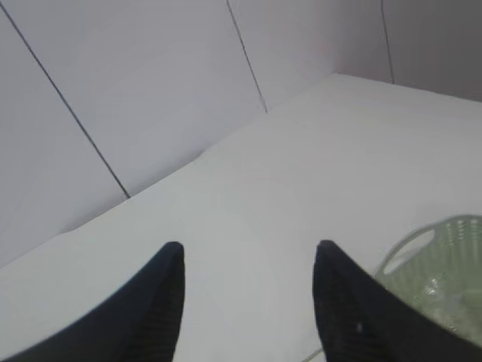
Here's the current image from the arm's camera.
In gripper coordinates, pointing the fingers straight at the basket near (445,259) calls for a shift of 20.7 cm to the right and 15.3 cm down.
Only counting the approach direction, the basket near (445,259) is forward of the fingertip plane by 22.7 cm.
